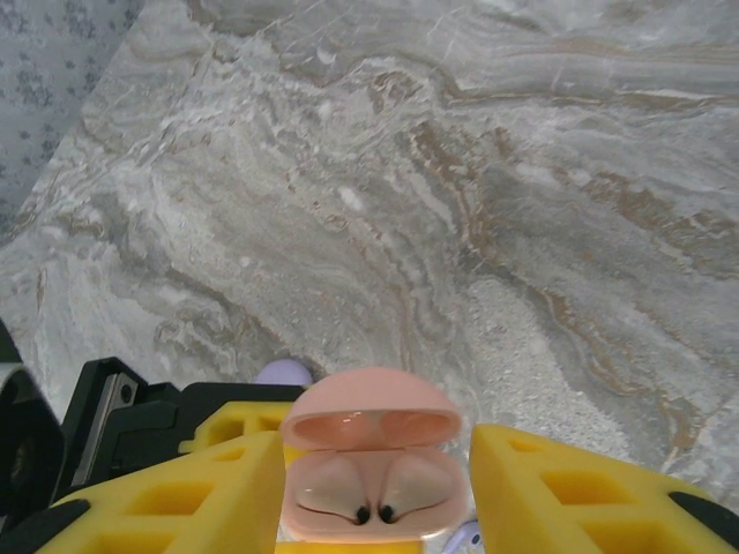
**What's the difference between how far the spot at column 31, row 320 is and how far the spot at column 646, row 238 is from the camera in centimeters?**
17.0 centimeters

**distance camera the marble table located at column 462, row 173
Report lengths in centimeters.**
37.6 centimeters

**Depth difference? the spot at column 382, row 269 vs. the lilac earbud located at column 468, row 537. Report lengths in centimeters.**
8.7 centimeters

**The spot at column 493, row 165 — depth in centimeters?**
36.8 centimeters

